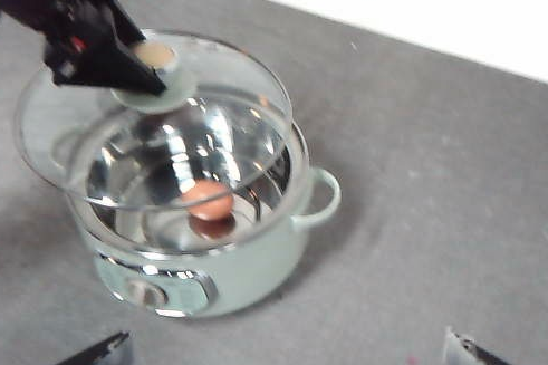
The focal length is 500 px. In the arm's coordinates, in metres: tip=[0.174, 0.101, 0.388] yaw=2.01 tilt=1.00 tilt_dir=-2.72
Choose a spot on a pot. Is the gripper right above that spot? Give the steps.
Pot: pixel (211, 262)
Where the gripper would land: below the picture
Error right in the picture ~ -0.067 m
Error up in the picture ~ 0.194 m
Picture right, in the arm's axes = (cos(yaw), sin(yaw)) = (cos(2.01), sin(2.01)) = (-0.425, 0.905)
Picture up, in the arm's axes = (-sin(yaw), cos(yaw)) = (-0.905, -0.425)
Move = error right * picture right + error up * picture up = -0.067 * (-0.425, 0.905) + 0.194 * (-0.905, -0.425) = (-0.147, -0.143) m
Target = tip + move = (0.174, 0.101) + (-0.147, -0.143) = (0.027, -0.042) m
Length of the move = sqrt((-0.147)**2 + (-0.143)**2) = 0.205 m
Lined up (within 0.02 m)? 0.205 >= 0.02, so no
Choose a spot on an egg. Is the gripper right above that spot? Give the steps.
Egg: pixel (207, 201)
Where the gripper would land: below the picture
Error right in the picture ~ -0.080 m
Error up in the picture ~ 0.272 m
Picture right, in the arm's axes = (cos(yaw), sin(yaw)) = (cos(2.01), sin(2.01)) = (-0.425, 0.905)
Picture up, in the arm's axes = (-sin(yaw), cos(yaw)) = (-0.905, -0.425)
Move = error right * picture right + error up * picture up = -0.080 * (-0.425, 0.905) + 0.272 * (-0.905, -0.425) = (-0.212, -0.188) m
Target = tip + move = (0.174, 0.101) + (-0.212, -0.188) = (-0.038, -0.087) m
Length of the move = sqrt((-0.212)**2 + (-0.188)**2) = 0.283 m
Lined up (within 0.02 m)? 0.283 >= 0.02, so no
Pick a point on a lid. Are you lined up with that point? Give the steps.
Lid: pixel (155, 105)
Where the gripper would land: below the picture
Error right in the picture ~ -0.136 m
Error up in the picture ~ 0.359 m
Picture right, in the arm's axes = (cos(yaw), sin(yaw)) = (cos(2.01), sin(2.01)) = (-0.425, 0.905)
Picture up, in the arm's axes = (-sin(yaw), cos(yaw)) = (-0.905, -0.425)
Move = error right * picture right + error up * picture up = -0.136 * (-0.425, 0.905) + 0.359 * (-0.905, -0.425) = (-0.267, -0.276) m
Target = tip + move = (0.174, 0.101) + (-0.267, -0.276) = (-0.093, -0.175) m
Length of the move = sqrt((-0.267)**2 + (-0.276)**2) = 0.384 m
Lined up (within 0.02 m)? 0.384 >= 0.02, so no
